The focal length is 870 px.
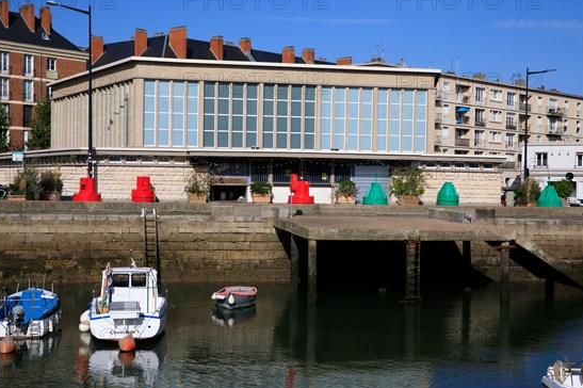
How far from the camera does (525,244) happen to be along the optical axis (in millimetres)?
39130

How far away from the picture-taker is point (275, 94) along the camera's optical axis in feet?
192

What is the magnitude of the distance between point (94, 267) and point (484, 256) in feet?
64.3

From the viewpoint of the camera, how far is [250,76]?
189ft

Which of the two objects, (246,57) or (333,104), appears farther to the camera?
(246,57)

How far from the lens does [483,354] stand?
28.8 m

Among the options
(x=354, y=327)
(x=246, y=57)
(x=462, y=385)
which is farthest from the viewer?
(x=246, y=57)

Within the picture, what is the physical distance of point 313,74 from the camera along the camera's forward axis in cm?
5876

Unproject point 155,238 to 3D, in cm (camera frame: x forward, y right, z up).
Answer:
(4084, -640, -207)

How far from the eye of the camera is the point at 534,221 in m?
45.3

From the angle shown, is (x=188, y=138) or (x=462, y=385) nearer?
(x=462, y=385)

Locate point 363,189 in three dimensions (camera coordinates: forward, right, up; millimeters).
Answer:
(55616, 4621, 306)

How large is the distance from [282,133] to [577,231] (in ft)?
70.0

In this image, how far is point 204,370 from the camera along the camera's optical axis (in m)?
26.0

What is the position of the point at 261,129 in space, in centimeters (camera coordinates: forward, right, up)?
(5851, -200, 433)

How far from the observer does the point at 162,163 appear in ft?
171

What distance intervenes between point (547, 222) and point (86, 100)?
36.9 m

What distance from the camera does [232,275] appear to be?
41.3m

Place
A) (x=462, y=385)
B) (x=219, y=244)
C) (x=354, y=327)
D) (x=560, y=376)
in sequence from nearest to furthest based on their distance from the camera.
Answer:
1. (x=560, y=376)
2. (x=462, y=385)
3. (x=354, y=327)
4. (x=219, y=244)

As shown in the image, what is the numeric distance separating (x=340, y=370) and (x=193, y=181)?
27282 mm

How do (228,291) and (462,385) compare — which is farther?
(228,291)

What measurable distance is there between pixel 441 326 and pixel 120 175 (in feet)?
82.9

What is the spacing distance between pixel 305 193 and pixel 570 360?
77.6 ft
